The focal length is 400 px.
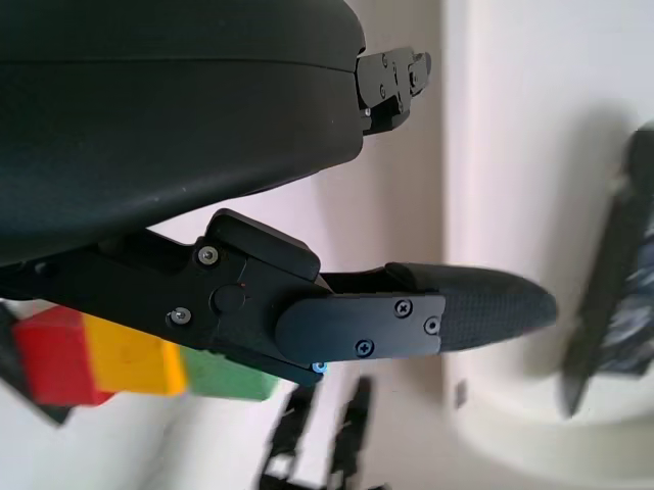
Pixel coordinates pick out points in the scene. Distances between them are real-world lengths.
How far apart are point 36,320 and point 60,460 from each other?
3.91 inches

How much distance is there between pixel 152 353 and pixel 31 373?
7.8 centimetres

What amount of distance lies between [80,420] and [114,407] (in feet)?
0.105

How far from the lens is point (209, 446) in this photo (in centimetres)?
42.7

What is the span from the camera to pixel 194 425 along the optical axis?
0.400m

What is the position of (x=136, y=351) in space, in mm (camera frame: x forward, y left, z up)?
(206, 98, -57)

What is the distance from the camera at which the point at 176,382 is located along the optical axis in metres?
0.211

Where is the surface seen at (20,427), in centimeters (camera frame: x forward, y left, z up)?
(22.5, 17.2, -10.5)

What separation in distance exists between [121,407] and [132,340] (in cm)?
13.4

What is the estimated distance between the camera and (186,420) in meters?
0.387

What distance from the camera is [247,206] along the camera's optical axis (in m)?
0.463

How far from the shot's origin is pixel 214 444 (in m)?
0.434

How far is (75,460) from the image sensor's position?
0.852 ft

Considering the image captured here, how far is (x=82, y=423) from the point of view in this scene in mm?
266

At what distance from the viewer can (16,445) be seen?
0.222m

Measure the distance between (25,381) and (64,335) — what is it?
0.139 ft

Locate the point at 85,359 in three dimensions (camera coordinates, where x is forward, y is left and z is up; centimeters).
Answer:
(21.3, 12.9, -6.4)
